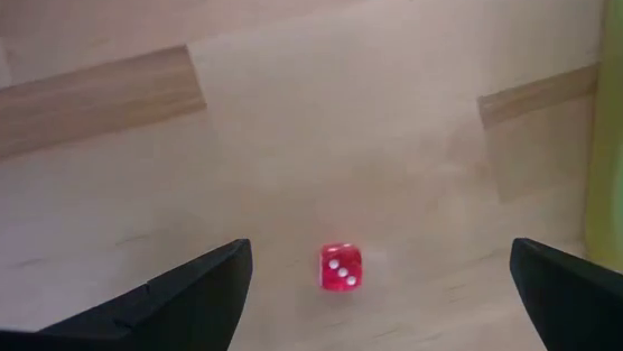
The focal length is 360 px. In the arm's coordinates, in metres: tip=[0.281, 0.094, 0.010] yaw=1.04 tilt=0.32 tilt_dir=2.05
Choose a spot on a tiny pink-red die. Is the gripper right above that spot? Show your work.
Tiny pink-red die: at (340, 267)
Going straight down, the gripper lands at: (368, 234)
Offset right in the image ≈ -0.011 m
Offset up in the image ≈ -0.009 m
Image right, in the arm's axes = (cos(yaw), sin(yaw)) = (cos(1.04), sin(1.04)) = (0.506, 0.862)
Image up, in the arm's axes = (-sin(yaw), cos(yaw)) = (-0.862, 0.506)
Move = offset right · image right + offset up · image up = -0.011 · (0.506, 0.862) + (-0.009) · (-0.862, 0.506) = (0.002, -0.014) m
Target = tip + move = (0.281, 0.094) + (0.002, -0.014) = (0.283, 0.080) m
Distance to move = √(0.002² + (-0.014)²) = 0.014 m
Lined up (within 0.02 m)? 0.014 < 0.02, so yes
